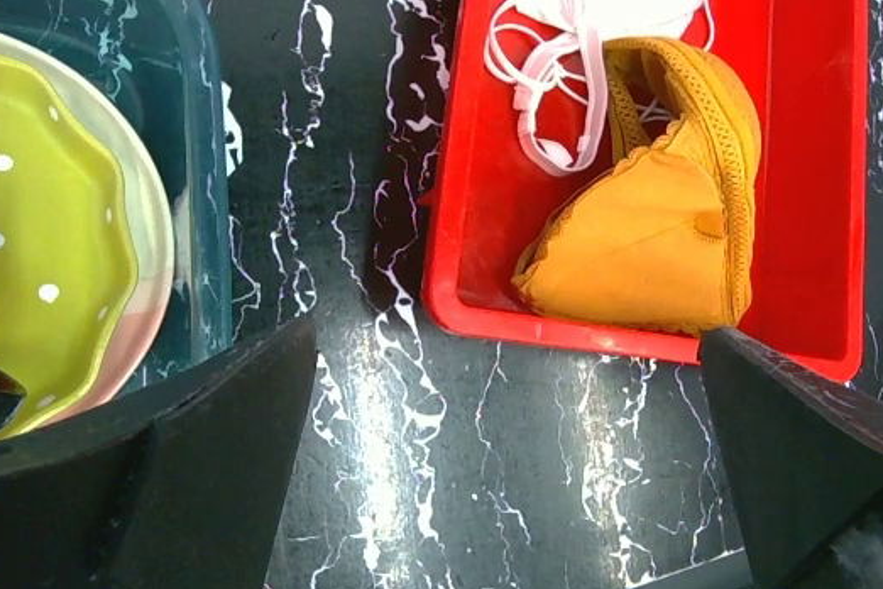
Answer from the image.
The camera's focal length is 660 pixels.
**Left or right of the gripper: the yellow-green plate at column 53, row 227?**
left

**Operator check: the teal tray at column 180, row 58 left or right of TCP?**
left

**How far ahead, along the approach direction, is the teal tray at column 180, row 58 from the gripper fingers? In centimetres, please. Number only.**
15.6

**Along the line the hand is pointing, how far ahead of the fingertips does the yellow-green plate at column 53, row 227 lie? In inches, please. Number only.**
4.4

